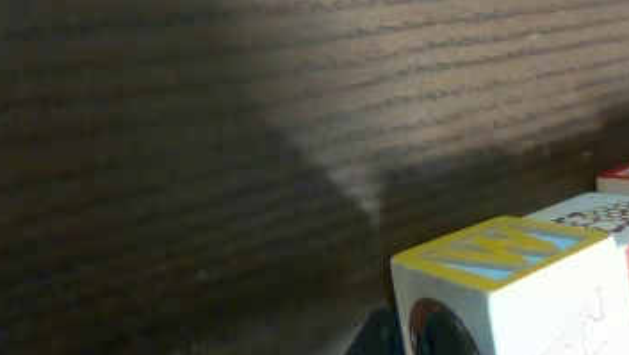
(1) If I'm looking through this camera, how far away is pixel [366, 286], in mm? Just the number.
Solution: 108
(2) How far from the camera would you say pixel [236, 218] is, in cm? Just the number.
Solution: 9.7
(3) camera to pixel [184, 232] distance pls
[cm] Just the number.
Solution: 9.4
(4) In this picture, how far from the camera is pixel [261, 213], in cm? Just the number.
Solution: 9.9
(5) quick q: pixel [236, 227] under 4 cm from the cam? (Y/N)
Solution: N
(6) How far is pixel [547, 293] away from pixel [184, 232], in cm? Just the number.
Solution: 5.7
